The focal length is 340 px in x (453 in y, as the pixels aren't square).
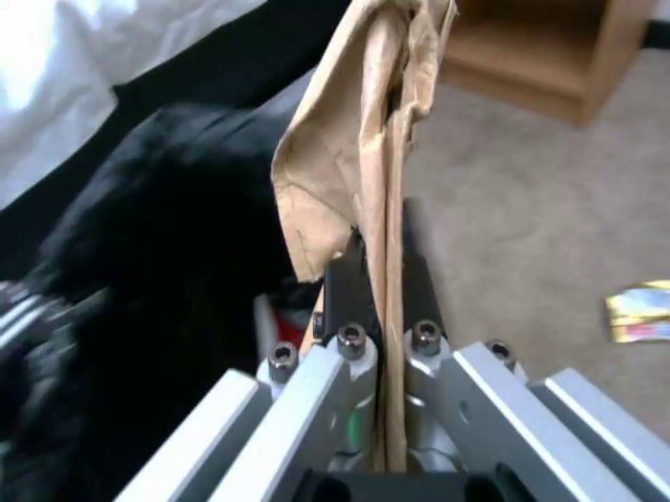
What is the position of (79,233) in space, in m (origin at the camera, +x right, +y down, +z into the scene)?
(-0.158, -0.008, 0.207)

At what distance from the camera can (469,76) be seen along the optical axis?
34.20 inches

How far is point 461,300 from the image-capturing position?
0.568 meters

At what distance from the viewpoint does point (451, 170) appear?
742mm

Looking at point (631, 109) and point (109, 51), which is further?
point (631, 109)

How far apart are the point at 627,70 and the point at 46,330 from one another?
111.7cm

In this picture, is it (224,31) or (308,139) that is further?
(224,31)

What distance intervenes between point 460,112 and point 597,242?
15.61 inches

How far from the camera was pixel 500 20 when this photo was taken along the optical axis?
0.926 m

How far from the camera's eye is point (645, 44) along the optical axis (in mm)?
825

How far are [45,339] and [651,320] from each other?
0.679m

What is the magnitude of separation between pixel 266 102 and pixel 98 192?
1.717 ft

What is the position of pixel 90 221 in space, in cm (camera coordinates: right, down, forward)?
(-15.3, -1.4, 21.0)

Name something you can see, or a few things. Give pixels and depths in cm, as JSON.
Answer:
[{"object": "flat wrapper", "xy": [638, 310], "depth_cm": 48.2}]

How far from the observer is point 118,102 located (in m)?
0.520

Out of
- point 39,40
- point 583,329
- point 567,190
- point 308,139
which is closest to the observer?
point 308,139

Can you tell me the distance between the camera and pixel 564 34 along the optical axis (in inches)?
31.72

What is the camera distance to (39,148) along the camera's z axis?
0.444m
